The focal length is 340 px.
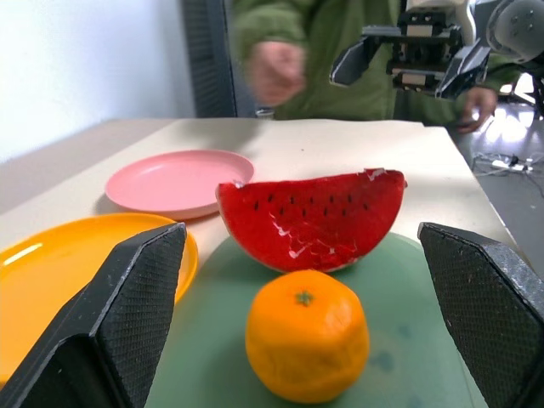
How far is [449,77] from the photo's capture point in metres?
0.21

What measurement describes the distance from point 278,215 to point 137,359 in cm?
21.2

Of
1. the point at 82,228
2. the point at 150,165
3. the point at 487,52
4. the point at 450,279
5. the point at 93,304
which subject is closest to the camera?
the point at 93,304

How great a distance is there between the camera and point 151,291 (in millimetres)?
76

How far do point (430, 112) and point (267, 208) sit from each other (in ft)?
2.13

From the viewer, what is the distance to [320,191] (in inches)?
10.80

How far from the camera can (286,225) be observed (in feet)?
0.91

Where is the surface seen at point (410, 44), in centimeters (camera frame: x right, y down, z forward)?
(11.4, -13.2, 27.3)

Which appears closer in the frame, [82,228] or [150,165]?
[82,228]

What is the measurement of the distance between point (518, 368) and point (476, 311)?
0.55 inches

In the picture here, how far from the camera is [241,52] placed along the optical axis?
0.55 metres

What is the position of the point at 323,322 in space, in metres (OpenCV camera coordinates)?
(0.027, 0.060, 0.172)

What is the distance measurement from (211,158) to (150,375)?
46.8 centimetres

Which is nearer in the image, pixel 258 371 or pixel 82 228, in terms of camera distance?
pixel 258 371

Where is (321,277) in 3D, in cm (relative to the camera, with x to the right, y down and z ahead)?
(3.0, 4.3, 20.2)

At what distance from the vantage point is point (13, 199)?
45.7 centimetres

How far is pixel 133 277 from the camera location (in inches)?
2.71

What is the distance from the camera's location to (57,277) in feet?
0.97

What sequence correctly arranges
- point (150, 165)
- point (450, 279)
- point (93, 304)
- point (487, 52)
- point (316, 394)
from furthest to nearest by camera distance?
1. point (150, 165)
2. point (487, 52)
3. point (316, 394)
4. point (450, 279)
5. point (93, 304)

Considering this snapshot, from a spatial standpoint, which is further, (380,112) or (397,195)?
(380,112)

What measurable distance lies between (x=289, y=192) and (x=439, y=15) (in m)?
0.18

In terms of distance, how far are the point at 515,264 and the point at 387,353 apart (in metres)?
0.17

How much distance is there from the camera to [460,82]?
21.2 centimetres
